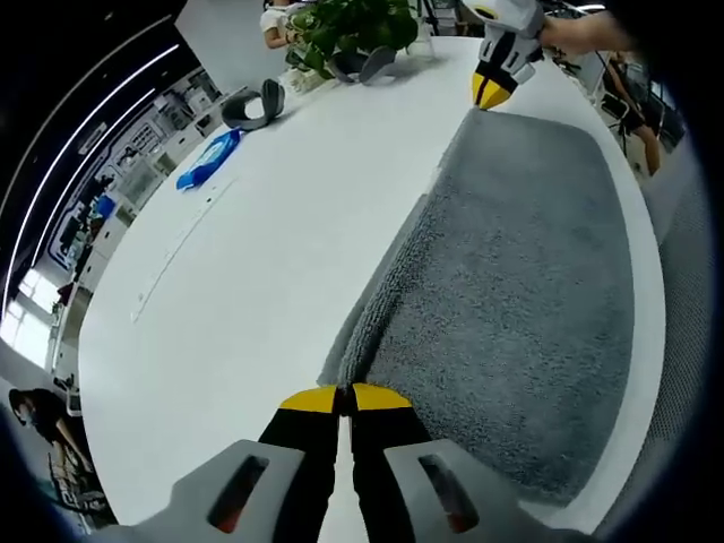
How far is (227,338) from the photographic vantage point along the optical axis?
17.7 cm

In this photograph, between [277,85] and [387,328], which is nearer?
[387,328]

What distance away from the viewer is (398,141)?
9.43 inches

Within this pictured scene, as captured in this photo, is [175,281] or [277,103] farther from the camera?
[277,103]

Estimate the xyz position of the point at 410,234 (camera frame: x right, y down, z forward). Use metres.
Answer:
(0.036, -0.026, 0.150)

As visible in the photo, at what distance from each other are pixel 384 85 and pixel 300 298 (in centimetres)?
46.6

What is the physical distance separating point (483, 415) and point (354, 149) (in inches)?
11.02

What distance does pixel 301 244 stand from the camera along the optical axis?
201mm

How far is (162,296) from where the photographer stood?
24.8cm

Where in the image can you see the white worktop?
[249, 283]

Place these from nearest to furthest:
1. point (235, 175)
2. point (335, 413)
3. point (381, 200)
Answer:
point (335, 413)
point (381, 200)
point (235, 175)

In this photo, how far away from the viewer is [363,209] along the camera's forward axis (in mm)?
198

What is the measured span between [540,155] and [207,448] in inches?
15.13

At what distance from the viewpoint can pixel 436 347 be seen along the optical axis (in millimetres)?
115

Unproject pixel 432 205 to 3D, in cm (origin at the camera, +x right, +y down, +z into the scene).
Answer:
(5.6, -5.0, 15.9)

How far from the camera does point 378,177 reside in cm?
21.6

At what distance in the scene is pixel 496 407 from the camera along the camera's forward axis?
9.0 centimetres

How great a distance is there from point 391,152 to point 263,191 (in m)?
0.163
